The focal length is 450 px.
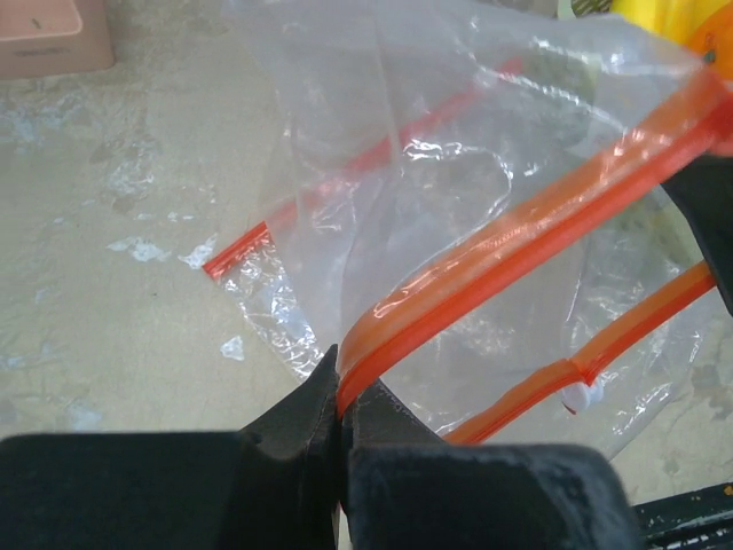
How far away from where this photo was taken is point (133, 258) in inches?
12.10

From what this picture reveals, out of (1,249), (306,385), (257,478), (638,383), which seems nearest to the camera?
(257,478)

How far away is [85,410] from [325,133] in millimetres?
253

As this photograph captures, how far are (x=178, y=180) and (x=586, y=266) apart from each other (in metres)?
0.310

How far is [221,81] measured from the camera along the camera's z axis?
318mm

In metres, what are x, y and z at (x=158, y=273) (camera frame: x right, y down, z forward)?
(-0.149, -0.004, 0.309)

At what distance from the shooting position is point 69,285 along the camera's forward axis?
302mm

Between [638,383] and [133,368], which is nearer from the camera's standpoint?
[133,368]

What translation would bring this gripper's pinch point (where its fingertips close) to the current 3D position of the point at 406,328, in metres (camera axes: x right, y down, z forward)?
(0.016, -0.013, -0.042)

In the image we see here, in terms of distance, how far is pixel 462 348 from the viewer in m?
0.318

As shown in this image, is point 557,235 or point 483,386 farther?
point 483,386

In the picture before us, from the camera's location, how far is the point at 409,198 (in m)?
0.307

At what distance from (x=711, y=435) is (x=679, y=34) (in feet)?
1.000

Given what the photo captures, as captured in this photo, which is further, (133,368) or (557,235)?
(133,368)

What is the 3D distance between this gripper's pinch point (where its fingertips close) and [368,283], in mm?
155

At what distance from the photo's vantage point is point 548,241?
10.6cm

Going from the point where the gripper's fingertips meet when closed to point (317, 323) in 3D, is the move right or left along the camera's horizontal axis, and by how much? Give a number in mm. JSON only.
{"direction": "left", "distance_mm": 31}

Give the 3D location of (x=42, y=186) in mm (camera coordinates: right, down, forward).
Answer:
(-226, -63, 301)

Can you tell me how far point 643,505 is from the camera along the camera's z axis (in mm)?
349

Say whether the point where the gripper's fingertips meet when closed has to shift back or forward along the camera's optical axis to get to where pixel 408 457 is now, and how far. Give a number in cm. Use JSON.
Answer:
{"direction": "back", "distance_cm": 11.6}

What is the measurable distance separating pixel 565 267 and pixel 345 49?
226 millimetres

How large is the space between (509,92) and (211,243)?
23.5 cm

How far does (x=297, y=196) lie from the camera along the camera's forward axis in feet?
1.024

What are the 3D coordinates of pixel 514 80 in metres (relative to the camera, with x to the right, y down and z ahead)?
(0.100, -0.138, 0.309)

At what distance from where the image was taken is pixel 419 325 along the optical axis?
4.18 inches

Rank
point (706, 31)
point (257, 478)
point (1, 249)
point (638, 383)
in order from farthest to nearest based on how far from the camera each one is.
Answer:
point (638, 383) > point (1, 249) > point (706, 31) > point (257, 478)
